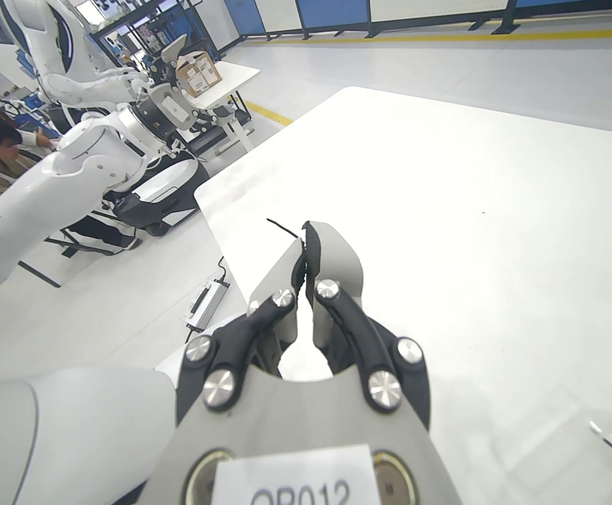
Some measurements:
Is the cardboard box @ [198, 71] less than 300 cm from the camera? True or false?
True
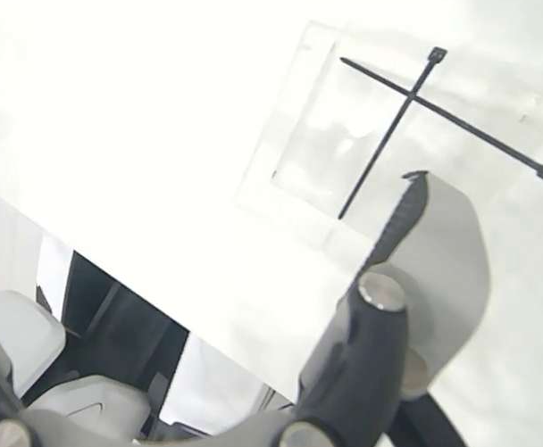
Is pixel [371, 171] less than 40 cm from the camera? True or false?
True
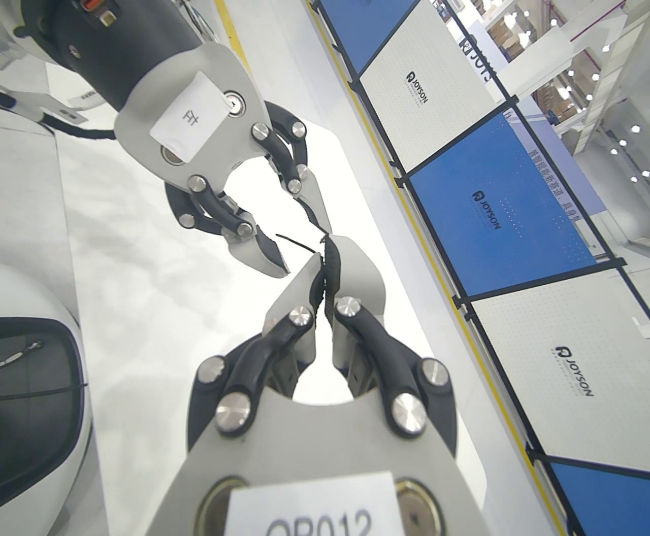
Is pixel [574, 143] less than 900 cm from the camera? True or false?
True
